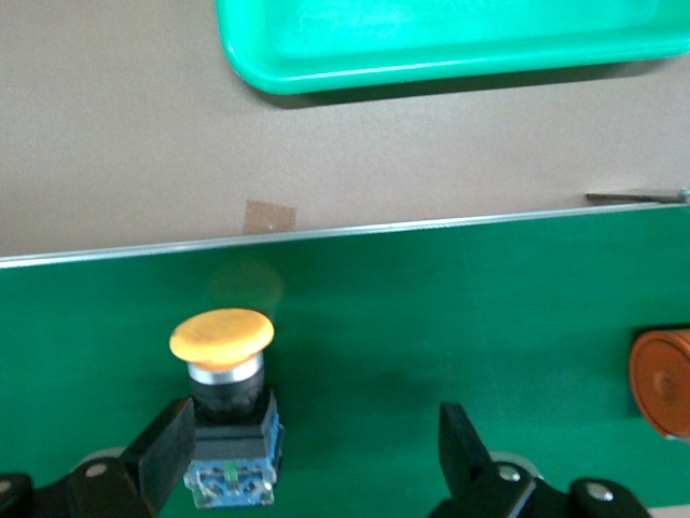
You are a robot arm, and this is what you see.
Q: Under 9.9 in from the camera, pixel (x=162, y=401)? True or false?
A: True.
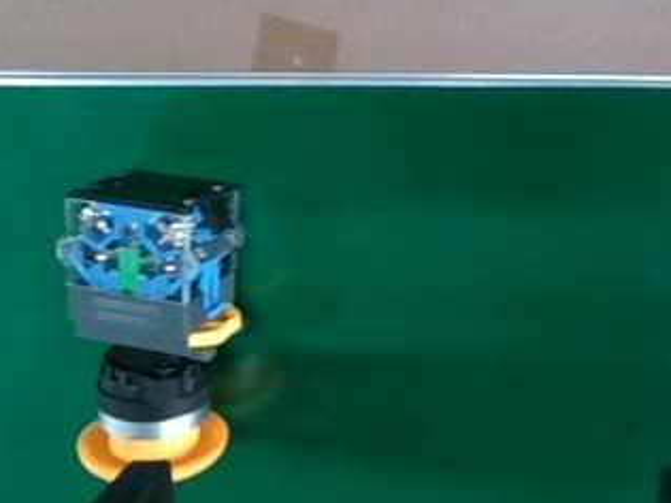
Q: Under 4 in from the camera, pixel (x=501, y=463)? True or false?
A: False.
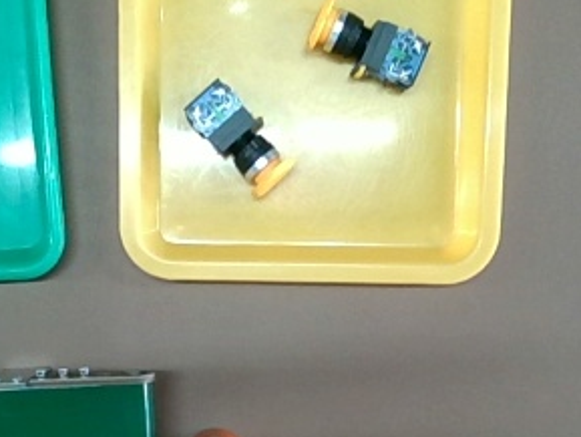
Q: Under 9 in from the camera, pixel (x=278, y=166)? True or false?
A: False.
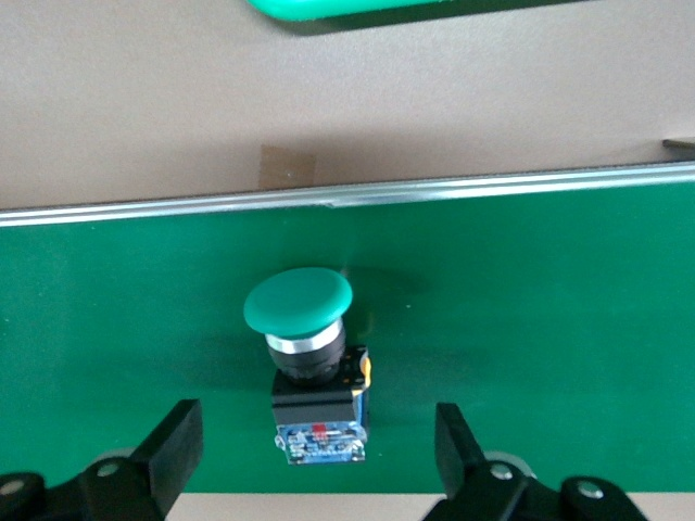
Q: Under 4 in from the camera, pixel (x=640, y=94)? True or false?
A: False.
